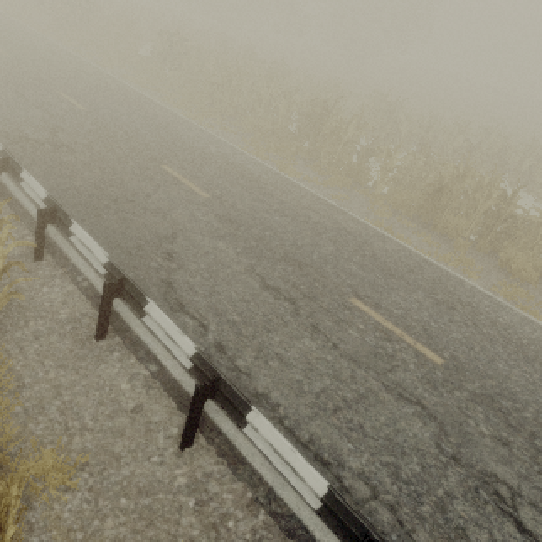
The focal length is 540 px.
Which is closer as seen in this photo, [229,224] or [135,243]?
[135,243]

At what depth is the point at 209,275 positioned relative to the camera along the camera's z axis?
343 inches

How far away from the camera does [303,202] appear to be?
12928 mm

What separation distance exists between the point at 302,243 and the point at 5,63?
13.0 metres

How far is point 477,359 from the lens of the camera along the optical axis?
8653mm

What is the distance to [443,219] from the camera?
14151mm

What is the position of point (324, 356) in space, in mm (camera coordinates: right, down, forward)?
(716, 1145, 7638)

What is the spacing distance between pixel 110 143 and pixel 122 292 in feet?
23.7

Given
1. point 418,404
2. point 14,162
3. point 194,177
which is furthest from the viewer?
point 194,177

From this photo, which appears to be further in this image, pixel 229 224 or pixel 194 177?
pixel 194 177

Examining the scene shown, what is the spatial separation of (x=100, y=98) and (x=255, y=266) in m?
10.1

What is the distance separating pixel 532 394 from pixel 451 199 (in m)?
7.63

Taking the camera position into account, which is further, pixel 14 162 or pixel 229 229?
pixel 229 229

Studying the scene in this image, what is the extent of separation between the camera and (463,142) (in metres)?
21.5

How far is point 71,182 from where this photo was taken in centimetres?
1042

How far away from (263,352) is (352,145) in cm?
1106

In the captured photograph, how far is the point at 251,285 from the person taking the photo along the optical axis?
8.76 meters

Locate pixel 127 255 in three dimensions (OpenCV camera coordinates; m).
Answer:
(-2.35, -0.28, 8.63)

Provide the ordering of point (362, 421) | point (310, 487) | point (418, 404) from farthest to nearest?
point (418, 404) > point (362, 421) > point (310, 487)

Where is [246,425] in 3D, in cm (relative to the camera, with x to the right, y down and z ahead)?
(-26, 151, 551)

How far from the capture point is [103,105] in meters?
15.6

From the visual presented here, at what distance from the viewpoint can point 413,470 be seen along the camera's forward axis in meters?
6.27
